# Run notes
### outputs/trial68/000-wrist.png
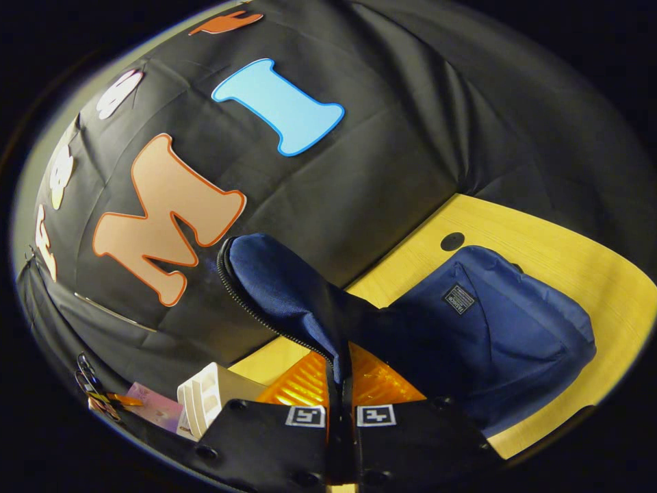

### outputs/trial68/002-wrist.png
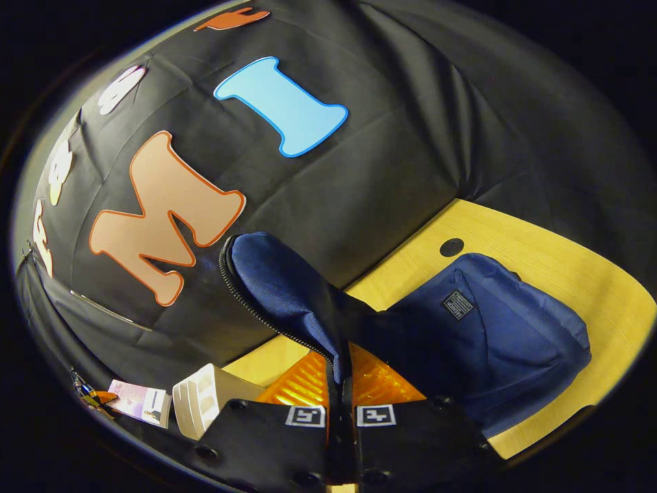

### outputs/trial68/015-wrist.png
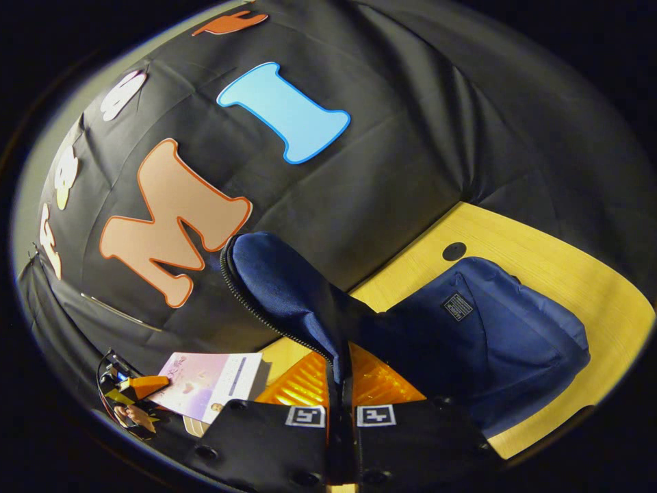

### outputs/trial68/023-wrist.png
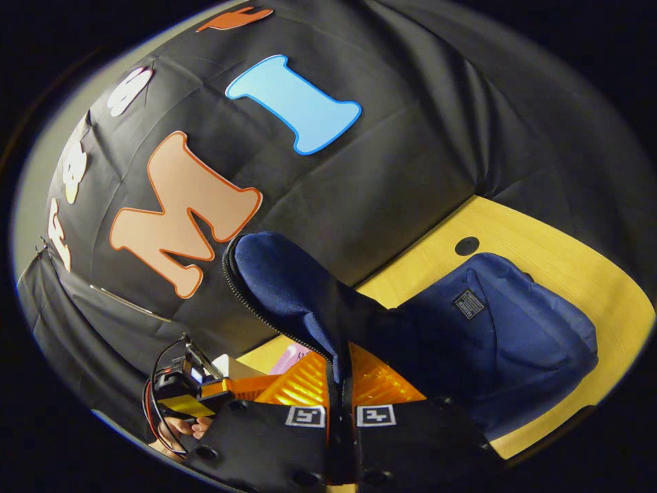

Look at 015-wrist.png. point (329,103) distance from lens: 36 centimetres
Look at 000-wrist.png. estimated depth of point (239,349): 57 centimetres
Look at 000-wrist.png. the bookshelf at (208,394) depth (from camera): 31 centimetres
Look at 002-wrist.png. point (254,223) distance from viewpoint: 42 centimetres
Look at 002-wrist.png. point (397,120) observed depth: 39 centimetres
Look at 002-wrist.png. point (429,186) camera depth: 47 centimetres
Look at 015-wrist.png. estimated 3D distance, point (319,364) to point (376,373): 3 centimetres
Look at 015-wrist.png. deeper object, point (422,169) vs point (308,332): point (422,169)
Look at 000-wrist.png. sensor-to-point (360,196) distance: 45 centimetres
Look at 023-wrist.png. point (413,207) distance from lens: 46 centimetres
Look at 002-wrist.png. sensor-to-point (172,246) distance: 38 centimetres
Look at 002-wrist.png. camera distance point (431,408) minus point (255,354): -54 centimetres
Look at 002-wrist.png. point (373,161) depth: 42 centimetres
